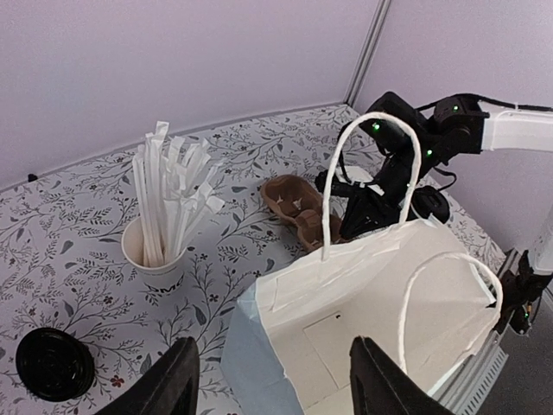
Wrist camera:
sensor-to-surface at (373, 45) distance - 82.2 cm
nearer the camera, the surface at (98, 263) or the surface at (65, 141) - The surface at (98, 263)
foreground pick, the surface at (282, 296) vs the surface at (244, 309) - The surface at (244, 309)
